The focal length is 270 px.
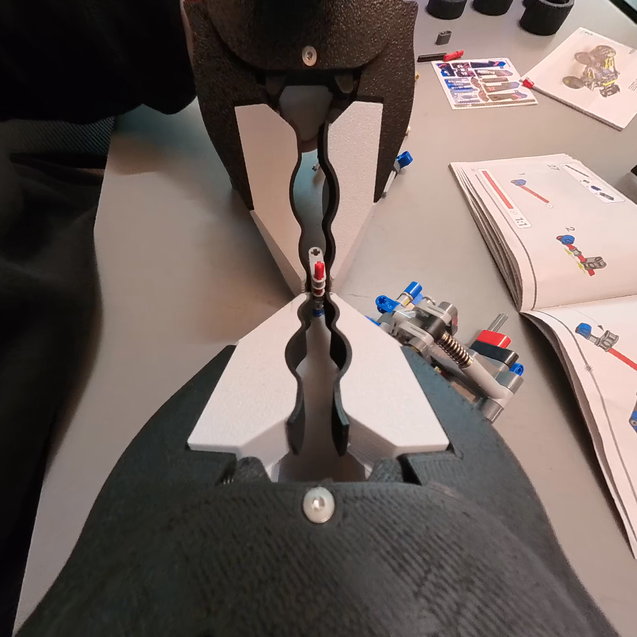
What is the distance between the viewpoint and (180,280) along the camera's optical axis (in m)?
0.178

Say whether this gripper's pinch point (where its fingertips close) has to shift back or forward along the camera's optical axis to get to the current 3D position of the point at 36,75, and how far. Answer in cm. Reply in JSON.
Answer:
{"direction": "forward", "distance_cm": 2.7}

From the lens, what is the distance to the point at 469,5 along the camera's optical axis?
32.7 cm

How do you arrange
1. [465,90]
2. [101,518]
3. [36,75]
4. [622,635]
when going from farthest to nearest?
[465,90]
[36,75]
[622,635]
[101,518]

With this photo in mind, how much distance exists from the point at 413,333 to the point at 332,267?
60 millimetres

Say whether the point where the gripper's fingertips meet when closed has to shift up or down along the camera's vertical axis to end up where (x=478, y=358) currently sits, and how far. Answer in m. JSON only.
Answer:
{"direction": "down", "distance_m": 0.033}

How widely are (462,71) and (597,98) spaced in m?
0.129

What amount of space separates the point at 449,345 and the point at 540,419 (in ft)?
0.305

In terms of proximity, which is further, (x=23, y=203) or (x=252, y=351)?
(x=23, y=203)

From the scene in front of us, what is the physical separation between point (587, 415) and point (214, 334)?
0.211 m

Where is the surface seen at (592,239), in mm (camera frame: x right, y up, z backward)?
(180, 52, -176)

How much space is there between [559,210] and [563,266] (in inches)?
1.99

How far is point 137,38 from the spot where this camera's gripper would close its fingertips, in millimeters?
192

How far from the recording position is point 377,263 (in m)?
0.186

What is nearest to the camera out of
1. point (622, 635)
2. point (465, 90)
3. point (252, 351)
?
point (252, 351)

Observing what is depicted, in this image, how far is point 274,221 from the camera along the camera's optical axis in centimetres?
13.3

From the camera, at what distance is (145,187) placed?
0.207 meters

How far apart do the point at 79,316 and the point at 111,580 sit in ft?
0.520

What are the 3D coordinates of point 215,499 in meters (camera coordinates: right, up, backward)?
(-0.019, -0.034, -0.050)

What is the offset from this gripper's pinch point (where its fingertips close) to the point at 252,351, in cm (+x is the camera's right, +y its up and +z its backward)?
(-2.3, -2.6, 6.1)

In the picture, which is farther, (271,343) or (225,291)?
(225,291)

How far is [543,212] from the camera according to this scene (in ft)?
0.622

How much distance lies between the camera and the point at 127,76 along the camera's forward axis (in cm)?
17.8

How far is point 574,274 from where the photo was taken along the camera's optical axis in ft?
0.556

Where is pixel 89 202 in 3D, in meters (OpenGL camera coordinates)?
(-0.176, 0.089, -0.206)

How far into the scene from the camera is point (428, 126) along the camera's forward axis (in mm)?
241

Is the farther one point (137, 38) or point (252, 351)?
point (137, 38)
